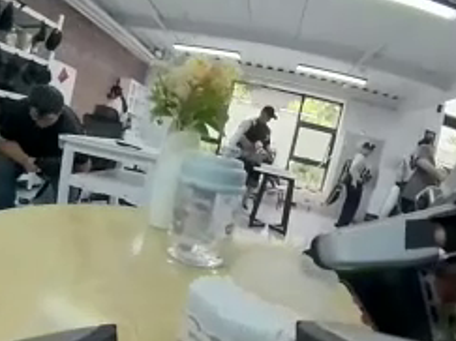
### Let me know whether the bouquet seen at column 192, row 92 exceeds 20 centimeters in width. (yes/no)
no

### In this picture, how far from the camera is the bouquet seen at column 192, row 92?
41.2 centimeters

